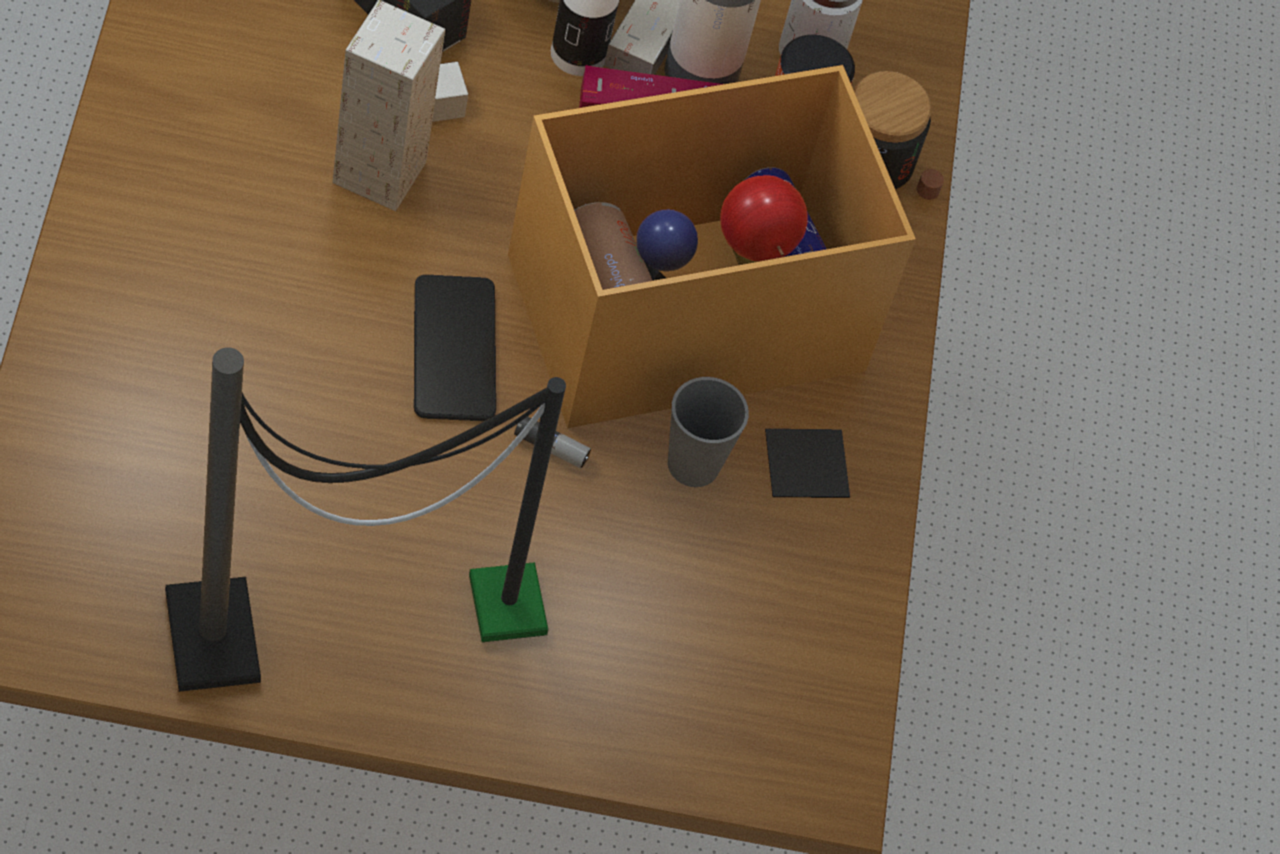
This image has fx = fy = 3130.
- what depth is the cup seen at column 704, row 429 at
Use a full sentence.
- In camera coordinates, the cup seen at column 704, row 429 has a depth of 2.89 m.
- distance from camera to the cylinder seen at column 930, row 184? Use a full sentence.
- From the look of it, the cylinder seen at column 930, row 184 is 3.09 m from the camera.
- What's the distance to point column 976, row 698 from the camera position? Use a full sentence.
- Point column 976, row 698 appears at a camera distance of 3.62 m.
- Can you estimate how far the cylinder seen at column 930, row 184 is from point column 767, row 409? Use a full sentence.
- Measured point to point, point column 767, row 409 and the cylinder seen at column 930, row 184 are 0.31 m apart.
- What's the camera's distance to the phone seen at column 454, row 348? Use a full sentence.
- The distance from the camera to the phone seen at column 454, row 348 is 2.92 m.
